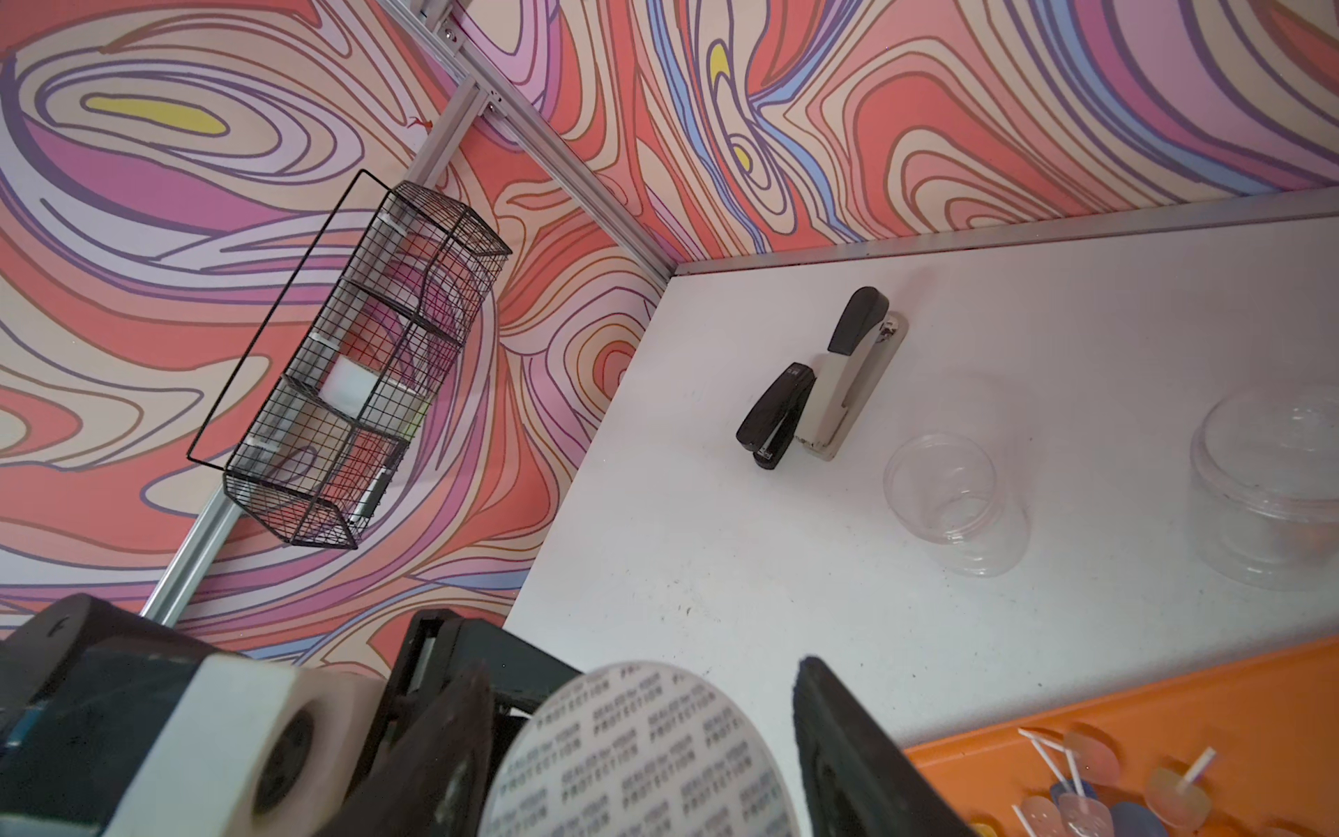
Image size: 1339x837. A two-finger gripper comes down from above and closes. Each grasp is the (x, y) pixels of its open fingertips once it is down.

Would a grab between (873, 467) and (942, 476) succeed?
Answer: Yes

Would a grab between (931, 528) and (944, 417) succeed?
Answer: No

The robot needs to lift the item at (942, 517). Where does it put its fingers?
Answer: [[883, 455], [1004, 488]]

